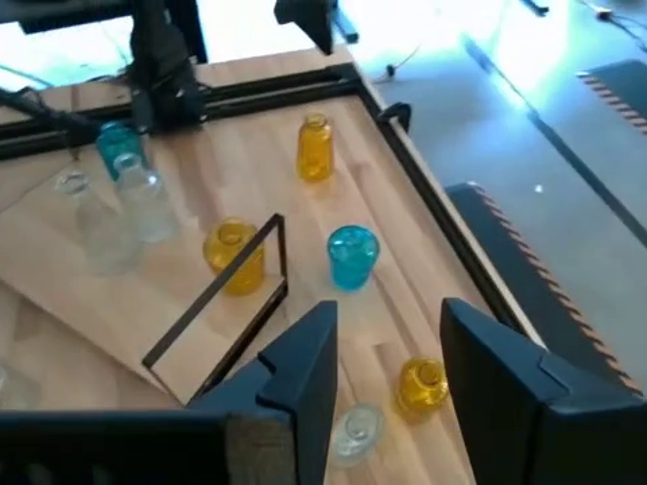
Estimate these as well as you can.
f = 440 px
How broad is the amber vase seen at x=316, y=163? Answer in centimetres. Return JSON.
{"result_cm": 5.5}
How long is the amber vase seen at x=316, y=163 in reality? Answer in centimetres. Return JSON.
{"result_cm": 11.3}
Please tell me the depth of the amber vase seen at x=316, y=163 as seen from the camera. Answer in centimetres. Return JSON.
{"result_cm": 72.7}
